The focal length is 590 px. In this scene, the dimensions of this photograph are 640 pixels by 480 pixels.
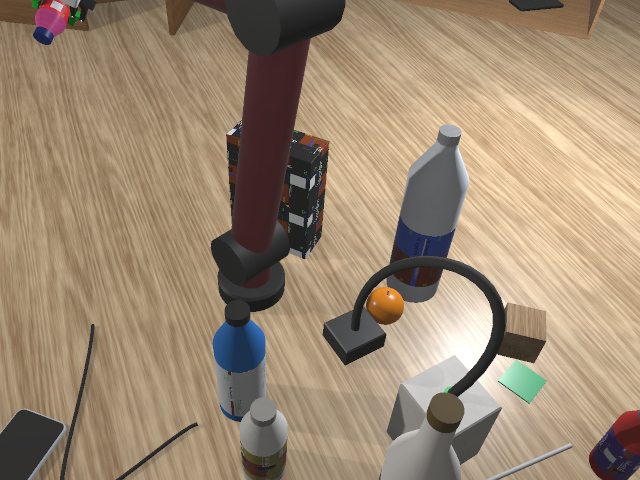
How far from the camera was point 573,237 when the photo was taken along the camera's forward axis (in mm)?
1123

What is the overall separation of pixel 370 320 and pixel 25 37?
1243 millimetres

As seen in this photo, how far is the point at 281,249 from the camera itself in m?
0.913

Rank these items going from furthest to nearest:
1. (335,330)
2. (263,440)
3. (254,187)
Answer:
(335,330) > (254,187) > (263,440)

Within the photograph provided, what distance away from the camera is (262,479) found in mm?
738

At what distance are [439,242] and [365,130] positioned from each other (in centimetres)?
51.8

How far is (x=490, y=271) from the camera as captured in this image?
1047 millimetres

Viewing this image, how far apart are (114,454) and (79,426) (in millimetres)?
67

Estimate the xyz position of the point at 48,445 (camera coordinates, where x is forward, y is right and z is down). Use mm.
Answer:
(768, -352, 266)

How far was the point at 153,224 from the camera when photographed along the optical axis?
1081 mm

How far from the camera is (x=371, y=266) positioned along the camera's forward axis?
103.9 centimetres

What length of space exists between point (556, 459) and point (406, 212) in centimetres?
39.6

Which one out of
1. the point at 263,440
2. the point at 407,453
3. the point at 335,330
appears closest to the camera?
the point at 407,453

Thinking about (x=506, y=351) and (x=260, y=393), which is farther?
(x=506, y=351)

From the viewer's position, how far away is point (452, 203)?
2.742 ft

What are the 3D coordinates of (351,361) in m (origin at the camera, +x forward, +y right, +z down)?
(0.890, 0.047, 0.182)

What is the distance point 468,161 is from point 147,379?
2.617 ft

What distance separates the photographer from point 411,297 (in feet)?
3.205

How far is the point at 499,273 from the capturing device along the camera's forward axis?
1.045 metres

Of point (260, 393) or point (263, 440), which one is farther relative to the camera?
point (260, 393)

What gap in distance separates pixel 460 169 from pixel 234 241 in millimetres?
340

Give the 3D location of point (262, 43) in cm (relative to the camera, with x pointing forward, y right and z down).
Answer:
(58.8, -5.7, -19.5)
